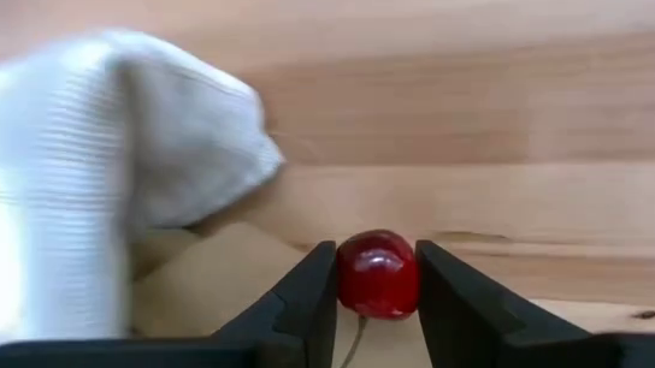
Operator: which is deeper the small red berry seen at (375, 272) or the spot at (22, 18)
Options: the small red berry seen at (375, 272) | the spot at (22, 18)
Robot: the spot at (22, 18)
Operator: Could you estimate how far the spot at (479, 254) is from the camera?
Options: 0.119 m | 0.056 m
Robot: 0.119 m
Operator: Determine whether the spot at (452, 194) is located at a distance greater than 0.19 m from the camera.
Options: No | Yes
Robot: No
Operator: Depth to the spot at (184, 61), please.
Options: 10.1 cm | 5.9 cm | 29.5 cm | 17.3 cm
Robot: 10.1 cm
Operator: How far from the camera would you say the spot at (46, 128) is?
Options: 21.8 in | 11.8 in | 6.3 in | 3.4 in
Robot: 3.4 in
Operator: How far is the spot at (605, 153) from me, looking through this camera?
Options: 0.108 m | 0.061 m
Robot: 0.108 m
